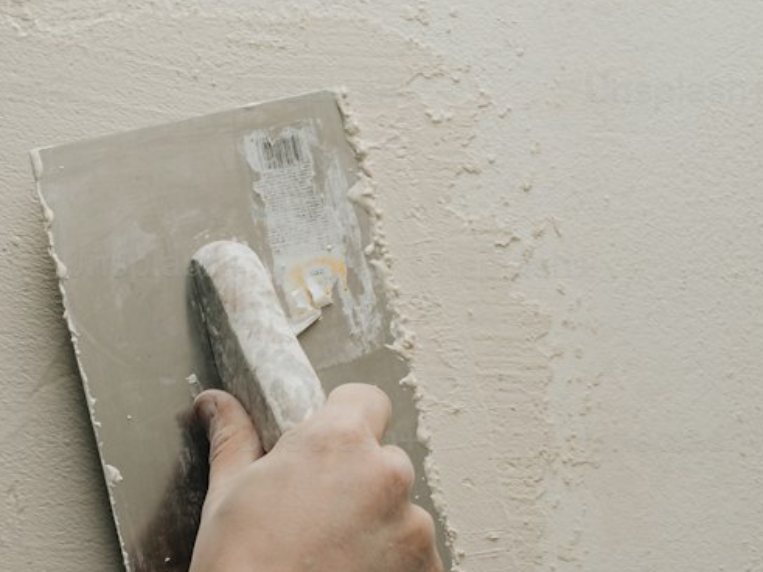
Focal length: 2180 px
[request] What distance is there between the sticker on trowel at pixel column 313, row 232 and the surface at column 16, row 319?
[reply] 11.4 cm.
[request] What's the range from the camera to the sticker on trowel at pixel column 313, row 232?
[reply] 79.4 cm.
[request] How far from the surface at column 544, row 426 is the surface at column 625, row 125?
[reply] 11.7 cm.
